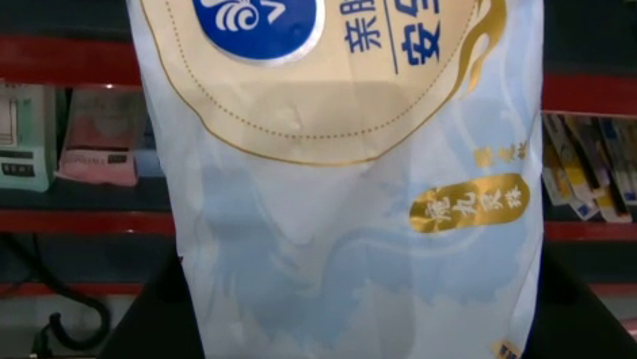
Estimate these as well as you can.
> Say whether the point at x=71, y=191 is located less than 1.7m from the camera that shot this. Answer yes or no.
Yes
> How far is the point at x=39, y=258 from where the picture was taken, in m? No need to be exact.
Roughly 1.00m
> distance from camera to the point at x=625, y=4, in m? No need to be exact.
Roughly 0.43m
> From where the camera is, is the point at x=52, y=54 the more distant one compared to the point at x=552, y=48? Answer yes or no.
No
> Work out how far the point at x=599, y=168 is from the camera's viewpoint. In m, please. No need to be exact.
Roughly 0.84m
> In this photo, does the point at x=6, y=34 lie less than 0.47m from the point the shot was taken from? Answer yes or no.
Yes
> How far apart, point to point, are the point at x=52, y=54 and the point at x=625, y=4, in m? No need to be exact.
Roughly 0.51m
